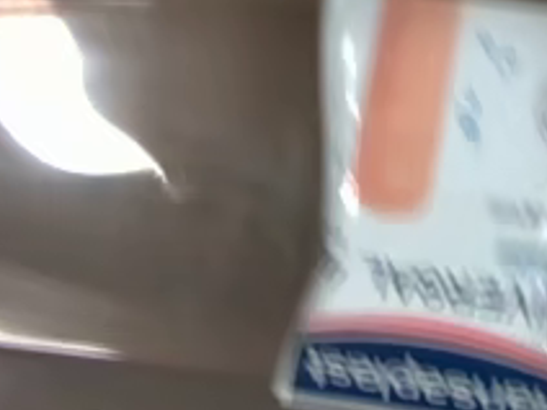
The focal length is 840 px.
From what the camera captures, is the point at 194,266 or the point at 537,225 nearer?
the point at 537,225

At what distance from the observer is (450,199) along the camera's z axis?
0.197m

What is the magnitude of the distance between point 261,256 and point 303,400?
0.056m

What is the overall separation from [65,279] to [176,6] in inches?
3.63

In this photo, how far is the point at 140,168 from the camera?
0.270 metres

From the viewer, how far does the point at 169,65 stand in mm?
265

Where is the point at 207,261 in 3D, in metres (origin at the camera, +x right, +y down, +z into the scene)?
(-0.019, 0.017, 0.265)

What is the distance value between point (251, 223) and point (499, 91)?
9.6cm

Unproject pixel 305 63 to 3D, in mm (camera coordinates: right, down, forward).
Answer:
(10, -43, 253)

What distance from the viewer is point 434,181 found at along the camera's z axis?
0.649ft

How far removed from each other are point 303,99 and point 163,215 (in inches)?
2.22

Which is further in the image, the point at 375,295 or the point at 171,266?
the point at 171,266

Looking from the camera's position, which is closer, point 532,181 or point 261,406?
point 532,181

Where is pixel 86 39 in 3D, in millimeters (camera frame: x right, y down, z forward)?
(-57, -52, 273)

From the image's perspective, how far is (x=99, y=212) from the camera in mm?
275

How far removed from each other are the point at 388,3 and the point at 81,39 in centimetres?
11.5

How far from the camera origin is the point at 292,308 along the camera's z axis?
0.848ft

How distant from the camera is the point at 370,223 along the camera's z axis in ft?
0.666

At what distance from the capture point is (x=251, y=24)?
0.257m

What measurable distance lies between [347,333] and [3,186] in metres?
0.132

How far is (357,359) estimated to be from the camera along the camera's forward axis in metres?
0.207
